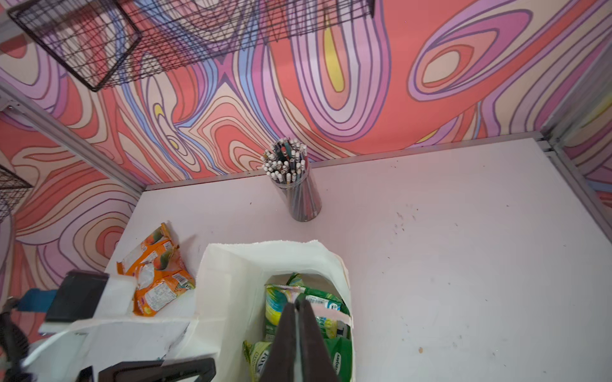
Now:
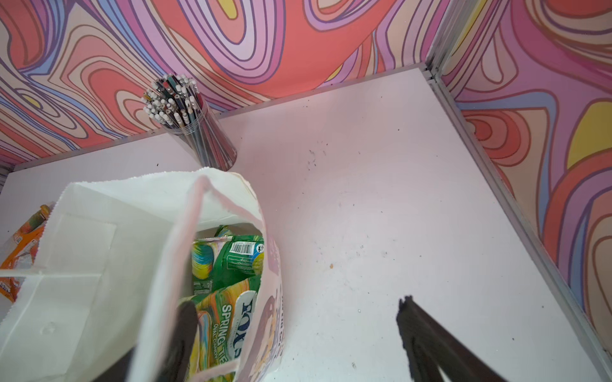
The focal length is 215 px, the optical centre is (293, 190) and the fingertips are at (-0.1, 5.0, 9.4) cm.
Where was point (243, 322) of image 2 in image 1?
out of view
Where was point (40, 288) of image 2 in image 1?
[196, 330]
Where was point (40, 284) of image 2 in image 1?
[196, 326]
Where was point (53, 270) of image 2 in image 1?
[203, 316]
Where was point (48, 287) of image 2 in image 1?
[200, 329]
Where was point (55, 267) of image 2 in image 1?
[204, 313]
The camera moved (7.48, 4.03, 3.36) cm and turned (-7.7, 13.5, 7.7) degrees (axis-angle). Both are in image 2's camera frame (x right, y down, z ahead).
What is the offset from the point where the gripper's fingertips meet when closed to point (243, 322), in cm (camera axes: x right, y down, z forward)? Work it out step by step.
Same point in image 1: out of view, so can't triangulate
Depth by eye ≈ 27.7 cm
Right of the camera ≈ -6.4 cm
Down from the camera ≈ 16.0 cm
From the fingertips = (right, down, depth) - fingertips = (-6.4, 16.0, 27.7) - (-0.1, 5.0, 9.4) = (-6.3, 11.0, 18.3) cm
Between the fingers? no
